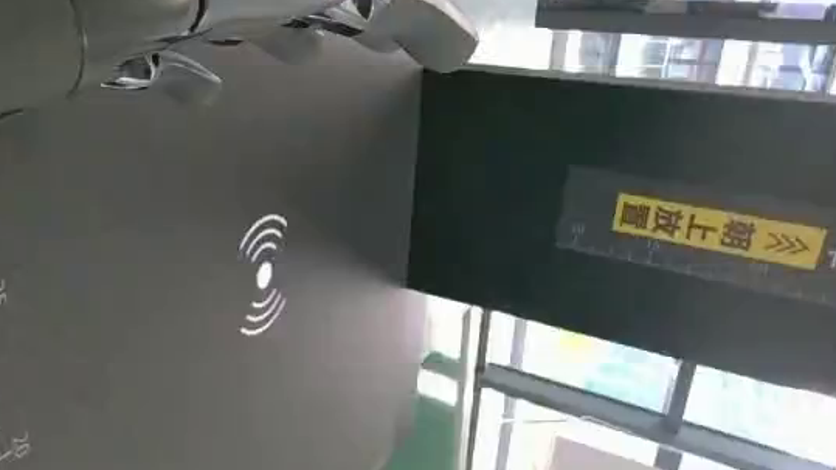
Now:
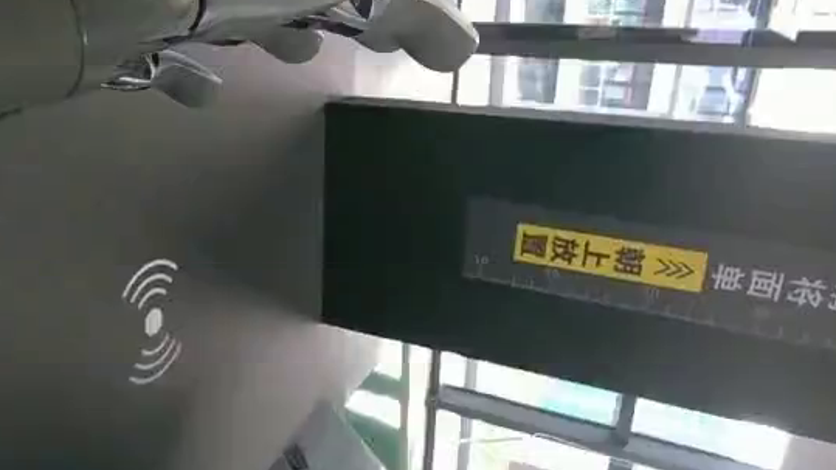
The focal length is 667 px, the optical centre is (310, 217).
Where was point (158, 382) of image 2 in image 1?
[266, 334]
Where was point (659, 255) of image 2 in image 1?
[772, 229]
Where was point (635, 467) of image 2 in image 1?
[684, 455]
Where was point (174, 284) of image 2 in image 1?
[283, 240]
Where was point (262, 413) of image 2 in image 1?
[349, 375]
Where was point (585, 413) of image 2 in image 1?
[635, 398]
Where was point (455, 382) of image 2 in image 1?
[501, 361]
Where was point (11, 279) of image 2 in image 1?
[147, 228]
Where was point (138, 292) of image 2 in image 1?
[253, 245]
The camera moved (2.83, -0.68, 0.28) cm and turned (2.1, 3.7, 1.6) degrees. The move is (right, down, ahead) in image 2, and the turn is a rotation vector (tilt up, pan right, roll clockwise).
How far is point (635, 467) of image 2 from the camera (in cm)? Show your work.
Same point in image 1: (684, 455)
Lens distortion: small
Without the rotation = (684, 455) rotated by (-2.1, -3.7, -1.6) degrees = (640, 465)
Disparity in x = 640 − 635 = 5 px, too small to triangulate
Depth by eye ≈ 230.1 cm
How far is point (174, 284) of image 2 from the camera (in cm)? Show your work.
Same point in image 1: (283, 240)
Lens distortion: small
Without the rotation = (283, 240) rotated by (-2.1, -3.7, -1.6) degrees = (241, 266)
Disparity in x = 241 − 174 = 67 px
Pixels from centre = 241 − 310 = -69 px
Depth = (focal length × move right − pixels from centre × move ahead) / disparity = (667 × 2.83 − (-69) × 0.28) / 67 = (1887.61 − (-19.32)) / 67 = 1906.93 / 67 = 28.5 cm
